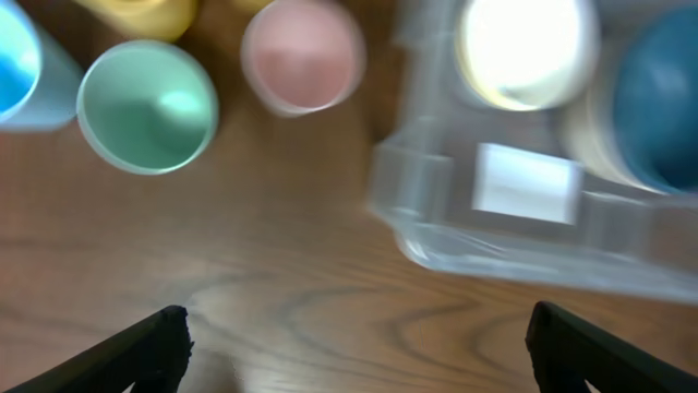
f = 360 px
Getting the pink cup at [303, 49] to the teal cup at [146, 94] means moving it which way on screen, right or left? left
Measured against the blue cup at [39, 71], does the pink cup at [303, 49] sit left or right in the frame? right
